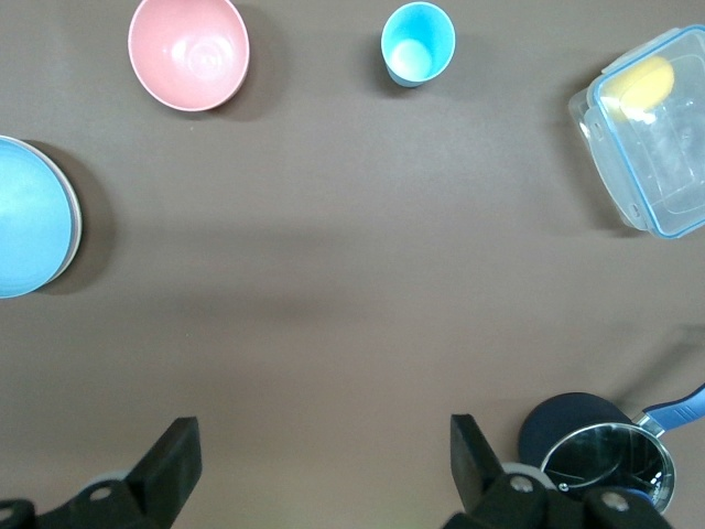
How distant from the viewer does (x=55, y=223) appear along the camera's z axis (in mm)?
541

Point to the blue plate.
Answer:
[20,215]

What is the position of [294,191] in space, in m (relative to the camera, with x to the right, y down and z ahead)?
(-0.078, -0.097, 0.552)

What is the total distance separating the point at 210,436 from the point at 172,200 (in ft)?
1.13

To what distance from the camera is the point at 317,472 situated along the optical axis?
62.8cm

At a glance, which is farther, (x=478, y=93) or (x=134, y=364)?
(x=134, y=364)

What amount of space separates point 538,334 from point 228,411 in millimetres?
450

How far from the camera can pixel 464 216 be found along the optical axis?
55.2cm

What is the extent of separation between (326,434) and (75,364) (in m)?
0.38

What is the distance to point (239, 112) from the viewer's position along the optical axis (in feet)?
1.76

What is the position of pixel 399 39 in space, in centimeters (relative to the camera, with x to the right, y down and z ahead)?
(5.2, -27.0, 50.4)

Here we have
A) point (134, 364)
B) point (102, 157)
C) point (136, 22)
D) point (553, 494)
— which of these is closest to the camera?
point (553, 494)

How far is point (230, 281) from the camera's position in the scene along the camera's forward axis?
57.8cm

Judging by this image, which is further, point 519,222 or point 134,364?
point 134,364

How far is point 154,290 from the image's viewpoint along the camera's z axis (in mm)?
584

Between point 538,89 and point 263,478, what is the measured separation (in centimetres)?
65.5

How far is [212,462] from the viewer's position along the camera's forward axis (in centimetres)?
63.0

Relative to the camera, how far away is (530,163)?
1.763 feet
